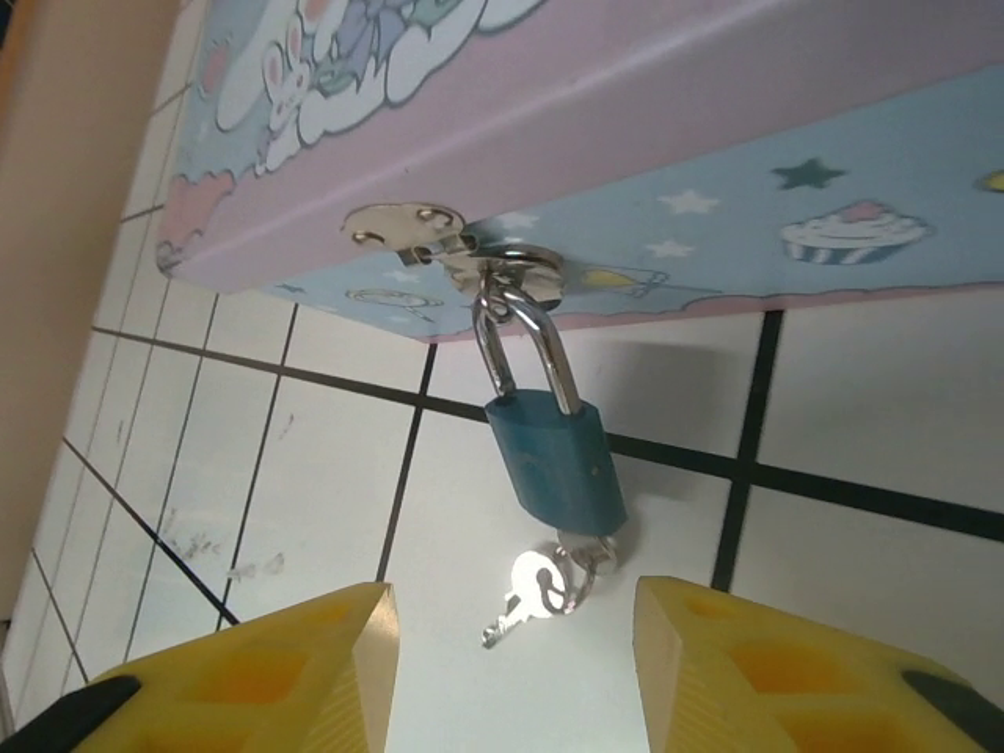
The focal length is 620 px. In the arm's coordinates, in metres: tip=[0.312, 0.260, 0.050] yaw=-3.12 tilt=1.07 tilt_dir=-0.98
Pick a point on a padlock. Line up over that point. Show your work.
Padlock: pixel (549, 463)
Spot straight below the gripper: (654, 611)
Error right in the picture ≈ 0.000 m
Error up in the picture ≈ 0.024 m
Picture right, in the arm's axes = (cos(yaw), sin(yaw)) = (cos(-3.12), sin(-3.12)) = (-1.000, -0.022)
Picture up, in the arm's axes = (-sin(yaw), cos(yaw)) = (0.022, -1.000)
Move = error right × picture right + error up × picture up = 0.000 × (-1.000, -0.022) + 0.024 × (0.022, -1.000) = (0.001, -0.024) m
New position = tip + move = (0.312, 0.260) + (0.001, -0.024) = (0.313, 0.236) m
Distance to move = √(0.001² + (-0.024)²) = 0.024 m
Lined up before moving (within 0.02 m)? 0.024 ≥ 0.02, so no
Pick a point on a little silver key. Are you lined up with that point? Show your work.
Little silver key: pixel (542, 589)
Spot straight below the gripper: (654, 611)
Error right in the picture ≈ -0.028 m
Error up in the picture ≈ 0.005 m
Picture right, in the arm's axes = (cos(yaw), sin(yaw)) = (cos(-3.12), sin(-3.12)) = (-1.000, -0.022)
Picture up, in the arm's axes = (-sin(yaw), cos(yaw)) = (0.022, -1.000)
Move = error right × picture right + error up × picture up = -0.028 × (-1.000, -0.022) + 0.005 × (0.022, -1.000) = (0.028, -0.004) m
New position = tip + move = (0.312, 0.260) + (0.028, -0.004) = (0.340, 0.256) m
Distance to move = √(0.028² + (-0.004)²) = 0.028 m
Lined up (within 0.02 m)? 0.028 ≥ 0.02, so no
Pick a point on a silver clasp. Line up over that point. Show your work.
Silver clasp: pixel (447, 236)
Spot straight below the gripper: (654, 611)
Error right in the picture ≈ 0.011 m, after correcting for the viewing angle (in raw pixels, the point is left of the landing spot)
Error up in the picture ≈ 0.050 m
Picture right, in the arm's axes = (cos(yaw), sin(yaw)) = (cos(-3.12), sin(-3.12)) = (-1.000, -0.022)
Picture up, in the arm's axes = (-sin(yaw), cos(yaw)) = (0.022, -1.000)
Move = error right × picture right + error up × picture up = 0.011 × (-1.000, -0.022) + 0.050 × (0.022, -1.000) = (-0.010, -0.050) m
New position = tip + move = (0.312, 0.260) + (-0.010, -0.050) = (0.302, 0.210) m
Distance to move = √((-0.010)² + (-0.050)²) = 0.051 m
Lined up before moving (within 0.02 m)? 0.051 ≥ 0.02, so no
